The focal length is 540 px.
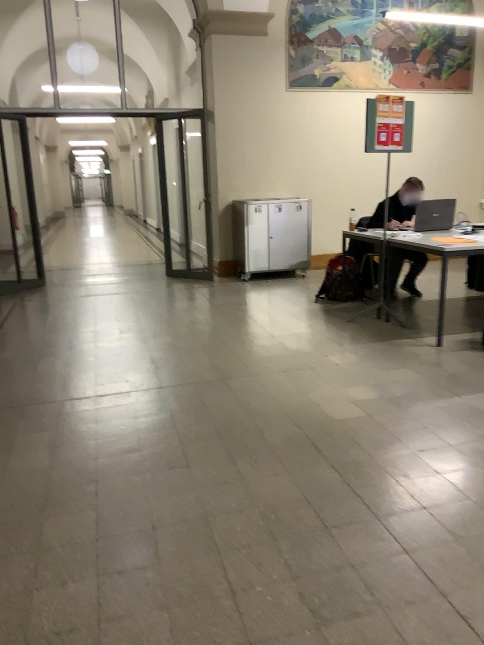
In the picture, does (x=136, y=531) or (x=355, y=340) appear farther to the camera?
(x=355, y=340)

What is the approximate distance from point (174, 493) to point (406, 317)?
3.10 metres

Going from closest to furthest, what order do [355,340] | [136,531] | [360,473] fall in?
1. [136,531]
2. [360,473]
3. [355,340]

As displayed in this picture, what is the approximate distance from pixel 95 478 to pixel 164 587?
0.75 meters

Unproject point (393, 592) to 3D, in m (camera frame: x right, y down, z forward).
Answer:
(0.46, 0.83, 1.62)

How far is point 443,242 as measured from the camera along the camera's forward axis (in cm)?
408

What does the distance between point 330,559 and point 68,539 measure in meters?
0.92

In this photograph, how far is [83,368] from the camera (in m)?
3.69

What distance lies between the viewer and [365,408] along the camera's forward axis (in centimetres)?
293

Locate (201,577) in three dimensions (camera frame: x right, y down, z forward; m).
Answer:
(-0.12, 0.83, 1.71)

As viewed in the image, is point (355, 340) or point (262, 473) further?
point (355, 340)

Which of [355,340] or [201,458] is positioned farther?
[355,340]

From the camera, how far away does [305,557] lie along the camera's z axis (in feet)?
5.85

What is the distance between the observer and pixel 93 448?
257 centimetres

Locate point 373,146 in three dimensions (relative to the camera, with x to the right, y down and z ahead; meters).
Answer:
(1.05, -1.34, 4.26)

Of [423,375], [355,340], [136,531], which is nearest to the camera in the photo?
[136,531]

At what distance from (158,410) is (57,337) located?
5.87ft

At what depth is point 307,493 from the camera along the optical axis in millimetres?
2143

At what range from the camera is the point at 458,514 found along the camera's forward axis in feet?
6.52

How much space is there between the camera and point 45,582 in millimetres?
1708

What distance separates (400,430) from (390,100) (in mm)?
2855

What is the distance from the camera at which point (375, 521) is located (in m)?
1.95

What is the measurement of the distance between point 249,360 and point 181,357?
49 cm
